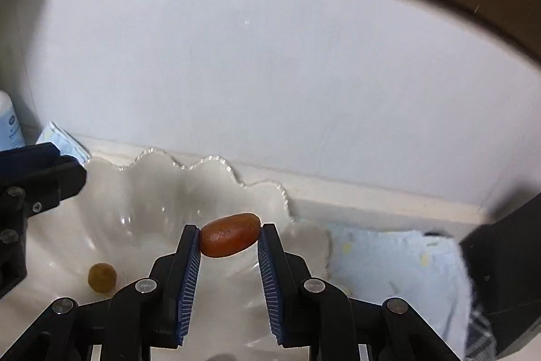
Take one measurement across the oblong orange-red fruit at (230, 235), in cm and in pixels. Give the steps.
Physical size: about 1.7 cm
Opposite edges: (225, 216), (235, 254)
Size in the image = sqrt((235 - 225)^2 + (254 - 216)^2) = 39 px
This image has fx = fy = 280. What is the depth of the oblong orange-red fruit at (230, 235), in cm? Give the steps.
Depth = focal length * physical size / size in the image = 280 * 1.7 / 39 = 12.2 cm
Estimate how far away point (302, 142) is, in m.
0.259
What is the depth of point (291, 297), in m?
0.069
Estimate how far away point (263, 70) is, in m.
0.223
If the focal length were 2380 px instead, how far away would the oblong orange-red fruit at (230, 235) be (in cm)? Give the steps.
Depth = focal length * physical size / size in the image = 2380 * 1.7 / 39 = 103.7 cm
